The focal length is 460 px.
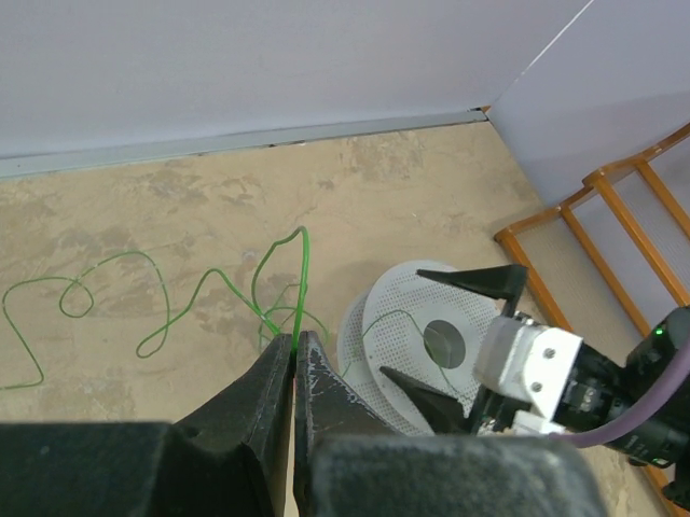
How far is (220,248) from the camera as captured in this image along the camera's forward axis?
511 mm

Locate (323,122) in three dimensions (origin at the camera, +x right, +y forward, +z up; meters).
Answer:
(-0.032, 0.687, 0.202)

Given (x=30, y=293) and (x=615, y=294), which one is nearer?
(x=30, y=293)

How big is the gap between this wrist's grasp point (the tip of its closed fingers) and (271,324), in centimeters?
35.7

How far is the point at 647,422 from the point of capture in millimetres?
302

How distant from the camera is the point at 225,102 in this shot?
56.0 centimetres

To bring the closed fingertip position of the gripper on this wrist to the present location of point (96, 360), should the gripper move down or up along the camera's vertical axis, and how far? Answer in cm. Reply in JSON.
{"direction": "down", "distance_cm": 6.6}

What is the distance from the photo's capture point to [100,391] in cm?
39.7

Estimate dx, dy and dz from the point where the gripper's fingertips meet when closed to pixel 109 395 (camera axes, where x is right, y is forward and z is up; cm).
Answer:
(-19.5, 25.2, -9.6)

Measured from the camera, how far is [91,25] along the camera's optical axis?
0.393 meters

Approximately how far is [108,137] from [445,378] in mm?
454

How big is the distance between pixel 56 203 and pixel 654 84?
804mm

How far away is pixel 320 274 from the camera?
0.555 m

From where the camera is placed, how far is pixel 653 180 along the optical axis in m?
0.676

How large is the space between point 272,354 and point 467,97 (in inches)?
32.13

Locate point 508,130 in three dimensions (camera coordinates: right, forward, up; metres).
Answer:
(0.307, 0.890, 0.241)

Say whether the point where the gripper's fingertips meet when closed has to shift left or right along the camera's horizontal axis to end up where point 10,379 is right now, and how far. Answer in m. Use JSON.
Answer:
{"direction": "left", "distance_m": 0.266}

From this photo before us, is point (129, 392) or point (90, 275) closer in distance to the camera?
point (129, 392)

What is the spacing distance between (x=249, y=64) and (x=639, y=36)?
0.574 m

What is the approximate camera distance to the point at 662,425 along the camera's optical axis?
301 millimetres

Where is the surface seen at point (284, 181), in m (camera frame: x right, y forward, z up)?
(-0.079, 0.593, 0.099)

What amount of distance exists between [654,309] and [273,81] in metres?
0.664

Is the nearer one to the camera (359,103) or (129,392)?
(129,392)

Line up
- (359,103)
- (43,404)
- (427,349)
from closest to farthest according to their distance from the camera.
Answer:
(43,404)
(427,349)
(359,103)

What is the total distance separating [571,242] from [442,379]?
1.421 feet

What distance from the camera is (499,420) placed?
1.017 feet

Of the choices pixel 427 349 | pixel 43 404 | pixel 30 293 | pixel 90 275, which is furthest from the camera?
pixel 427 349
